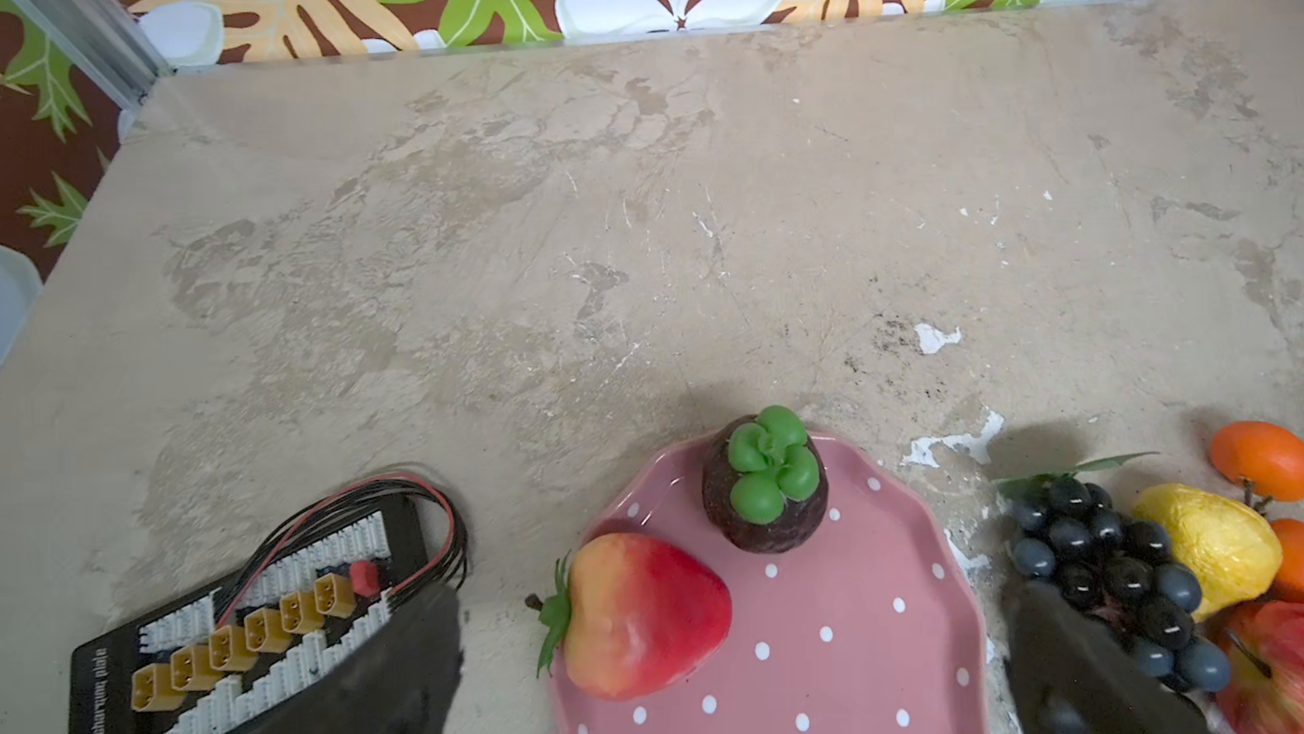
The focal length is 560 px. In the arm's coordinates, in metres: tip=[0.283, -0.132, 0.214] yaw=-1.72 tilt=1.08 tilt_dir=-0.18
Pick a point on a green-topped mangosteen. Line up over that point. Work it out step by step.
Green-topped mangosteen: pixel (767, 491)
Going straight down, the gripper lands at: (712, 683)
Offset right in the picture ≈ 0.022 m
Offset up in the picture ≈ 0.063 m
Picture right, in the arm's axes = (cos(yaw), sin(yaw)) = (cos(-1.72), sin(-1.72)) = (-0.149, -0.989)
Picture up, in the arm's axes = (-sin(yaw), cos(yaw)) = (0.989, -0.149)
Move = offset right × picture right + offset up × picture up = 0.022 × (-0.149, -0.989) + 0.063 × (0.989, -0.149) = (0.059, -0.031) m
Goal = tip + move = (0.283, -0.132) + (0.059, -0.031) = (0.342, -0.163) m
Length of the move = √(0.059² + (-0.031)²) = 0.067 m
Already lined up (within 0.02 m)? 0.067 ≥ 0.02, so no
